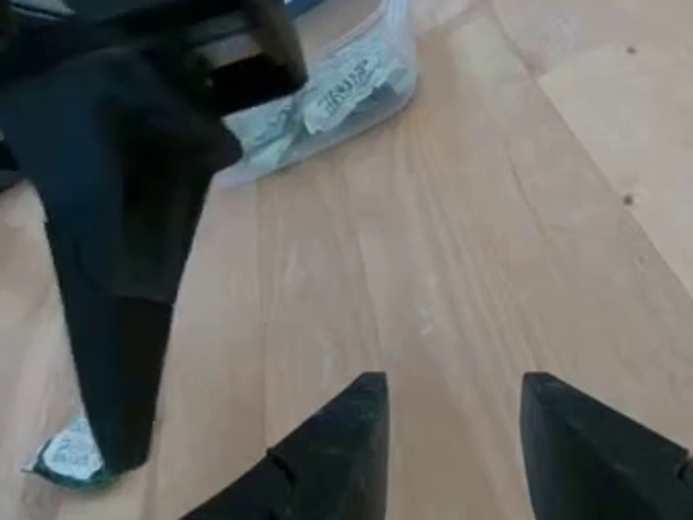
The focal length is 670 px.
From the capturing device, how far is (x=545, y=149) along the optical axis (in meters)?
0.256

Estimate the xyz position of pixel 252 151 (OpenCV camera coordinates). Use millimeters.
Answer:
(-47, -54, 345)

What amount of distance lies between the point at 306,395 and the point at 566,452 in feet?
0.524

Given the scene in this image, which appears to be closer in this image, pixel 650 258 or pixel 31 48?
pixel 31 48

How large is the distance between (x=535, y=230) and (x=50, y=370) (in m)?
0.239

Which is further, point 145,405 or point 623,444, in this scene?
point 145,405

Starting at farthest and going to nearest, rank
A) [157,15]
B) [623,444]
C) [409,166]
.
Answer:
[409,166]
[157,15]
[623,444]

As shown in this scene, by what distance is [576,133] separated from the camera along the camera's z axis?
254mm

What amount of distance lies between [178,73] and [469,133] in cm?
17.4

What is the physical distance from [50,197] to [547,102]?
0.205 metres

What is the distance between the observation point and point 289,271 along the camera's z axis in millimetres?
287

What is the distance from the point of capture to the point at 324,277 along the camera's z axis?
272 mm

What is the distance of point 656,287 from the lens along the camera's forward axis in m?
0.192

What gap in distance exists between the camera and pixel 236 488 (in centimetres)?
6.7

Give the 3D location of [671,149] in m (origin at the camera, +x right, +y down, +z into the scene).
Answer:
(0.111, -0.038, 0.224)

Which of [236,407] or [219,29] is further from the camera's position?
[236,407]

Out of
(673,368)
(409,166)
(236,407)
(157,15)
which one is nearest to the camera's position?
(157,15)

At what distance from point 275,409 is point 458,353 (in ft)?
0.229

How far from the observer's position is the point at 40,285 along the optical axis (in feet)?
1.308

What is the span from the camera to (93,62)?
126 mm

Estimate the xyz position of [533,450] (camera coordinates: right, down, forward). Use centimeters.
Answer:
(2.7, 2.8, 9.5)

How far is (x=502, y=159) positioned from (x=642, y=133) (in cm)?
5.3

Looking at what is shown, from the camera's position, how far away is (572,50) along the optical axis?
29.0cm
